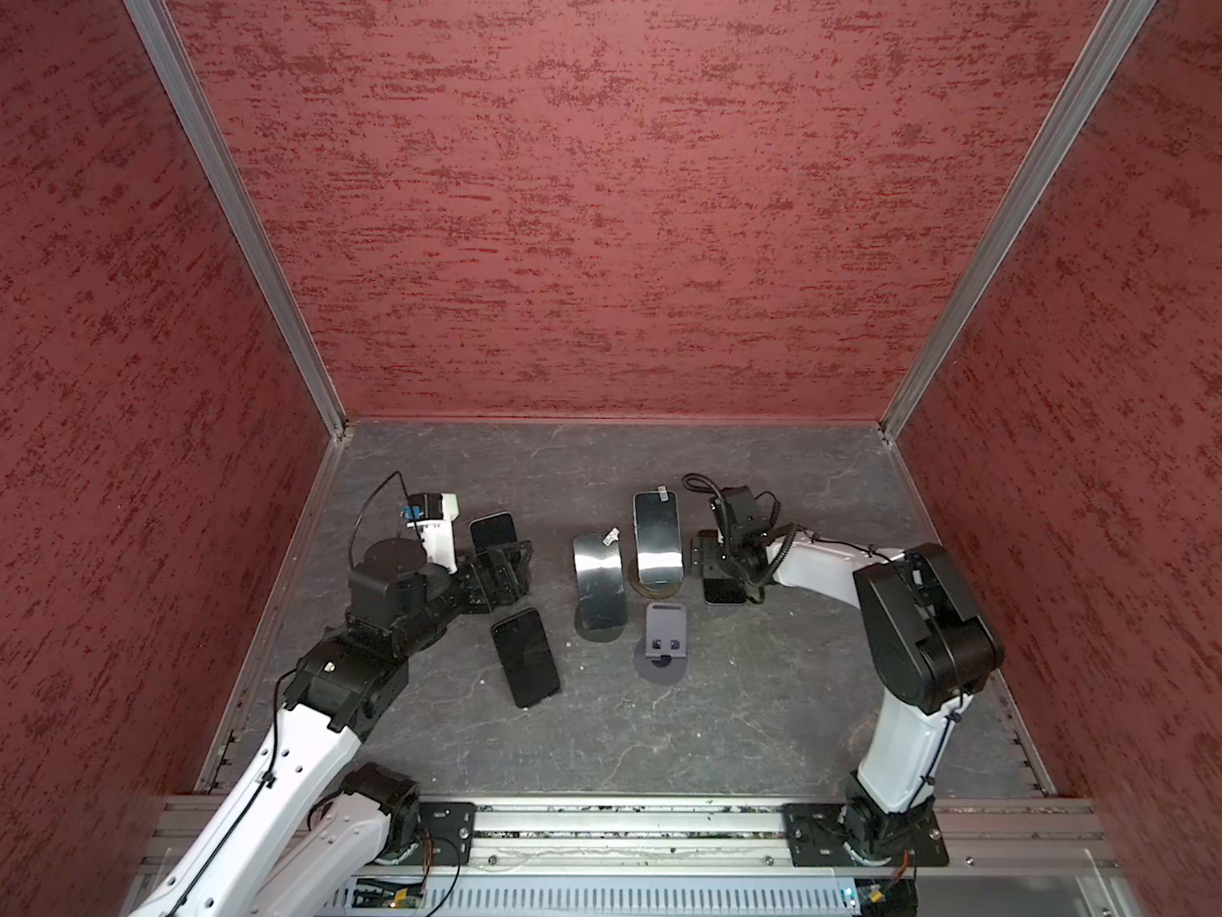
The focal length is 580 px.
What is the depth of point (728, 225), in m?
0.924
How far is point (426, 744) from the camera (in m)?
0.828
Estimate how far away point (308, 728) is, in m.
0.486
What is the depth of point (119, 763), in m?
0.694
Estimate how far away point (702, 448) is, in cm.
119.8
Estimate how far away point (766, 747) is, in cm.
83.3
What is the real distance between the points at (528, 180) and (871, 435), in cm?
84.9
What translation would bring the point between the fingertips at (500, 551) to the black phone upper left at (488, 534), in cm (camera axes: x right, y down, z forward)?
-4.5, -0.5, 17.1
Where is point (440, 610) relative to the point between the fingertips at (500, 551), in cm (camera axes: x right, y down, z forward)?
-4.4, 4.5, -12.8
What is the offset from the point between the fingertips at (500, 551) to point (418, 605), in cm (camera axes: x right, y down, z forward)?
-5.3, 3.0, -17.7
